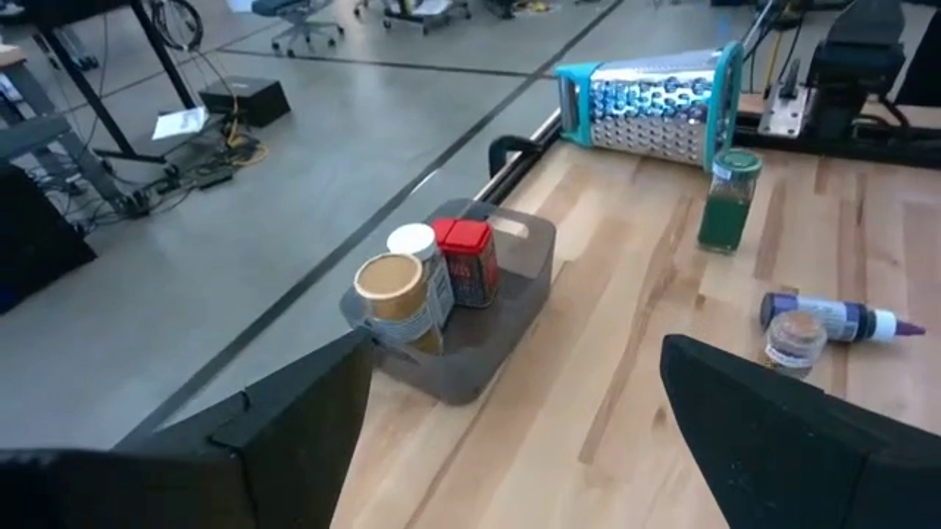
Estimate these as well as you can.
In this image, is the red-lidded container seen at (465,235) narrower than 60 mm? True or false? True
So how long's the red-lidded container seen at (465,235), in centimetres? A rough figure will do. Somewhere around 9 cm.
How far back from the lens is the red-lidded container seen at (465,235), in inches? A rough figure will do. Looks like 19 in.
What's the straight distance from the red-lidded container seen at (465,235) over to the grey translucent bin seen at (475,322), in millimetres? About 93 mm.
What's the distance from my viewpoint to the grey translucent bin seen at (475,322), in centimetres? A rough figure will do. About 50 cm.
